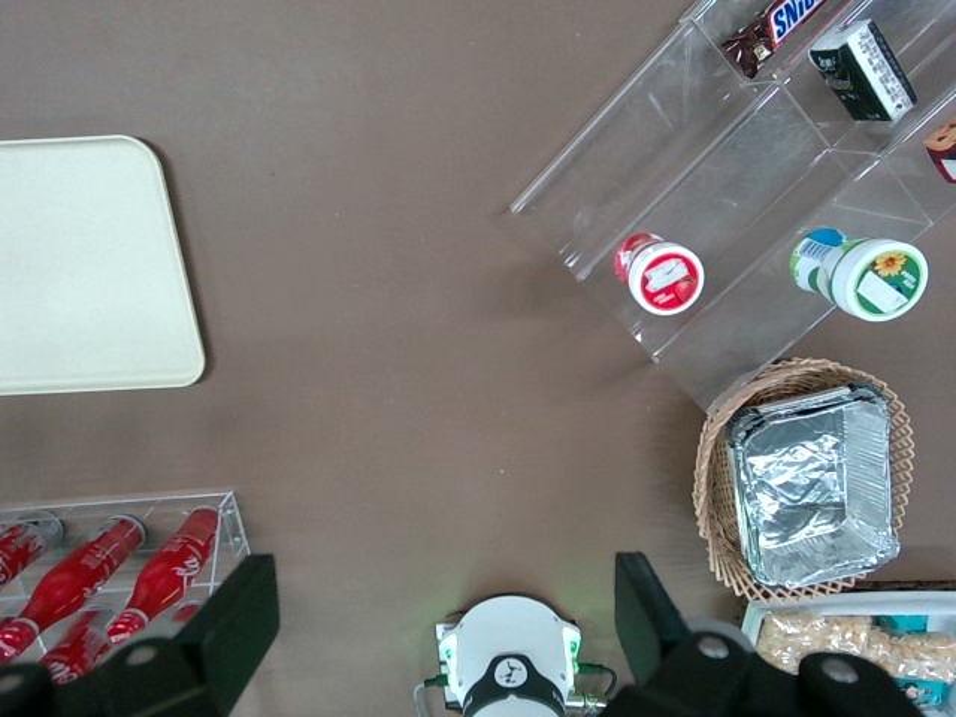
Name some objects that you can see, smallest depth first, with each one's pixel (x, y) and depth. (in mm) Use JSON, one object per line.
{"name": "clear plastic bin", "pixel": [684, 97], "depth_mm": 554}
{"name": "clear plastic organizer", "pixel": [698, 153], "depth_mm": 569}
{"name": "foil-wrapped package", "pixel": [811, 474], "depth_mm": 603}
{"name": "wicker basket", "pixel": [713, 493], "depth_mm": 658}

